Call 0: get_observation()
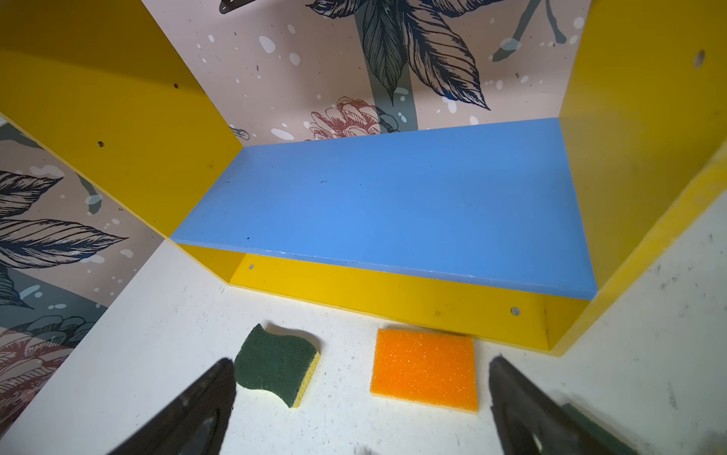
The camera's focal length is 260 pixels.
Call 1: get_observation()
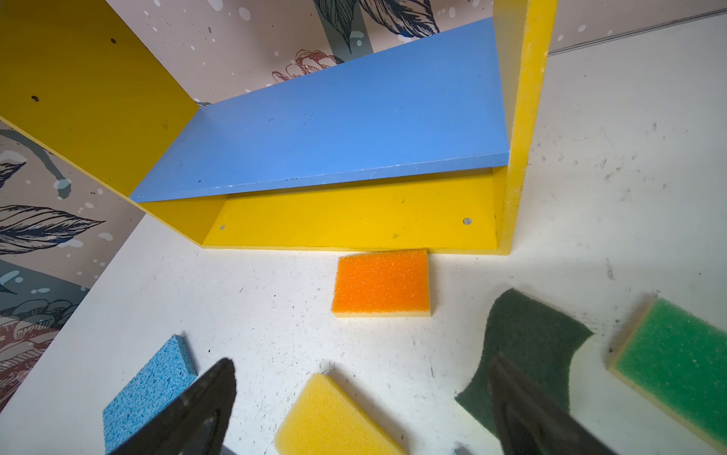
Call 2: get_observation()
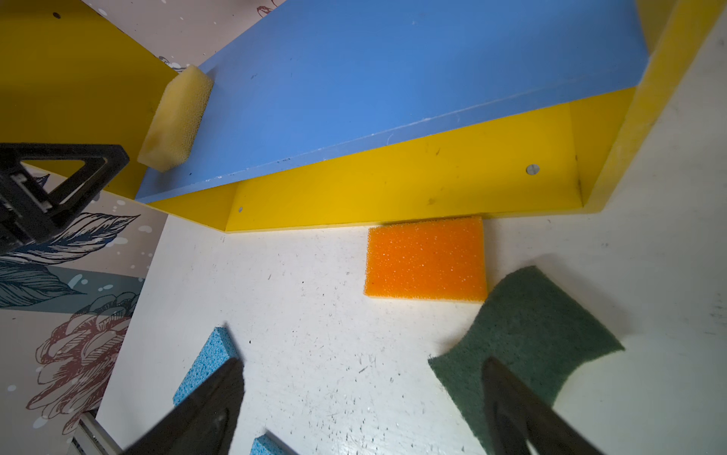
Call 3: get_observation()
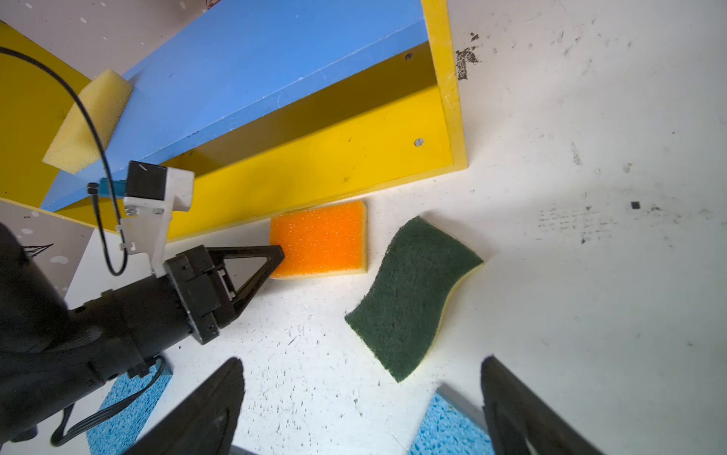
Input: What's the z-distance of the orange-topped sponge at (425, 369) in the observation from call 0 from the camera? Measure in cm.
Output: 28.9 cm
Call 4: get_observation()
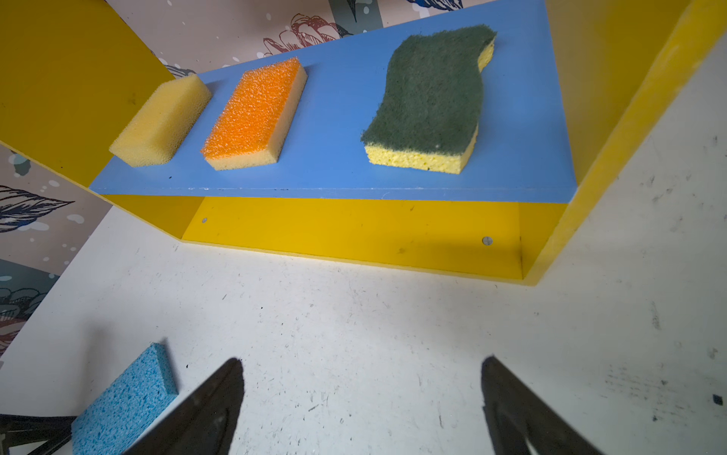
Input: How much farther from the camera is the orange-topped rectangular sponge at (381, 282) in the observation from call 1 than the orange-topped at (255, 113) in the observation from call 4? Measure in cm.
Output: 6.7 cm
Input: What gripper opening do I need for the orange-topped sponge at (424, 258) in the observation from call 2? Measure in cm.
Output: 6.9 cm
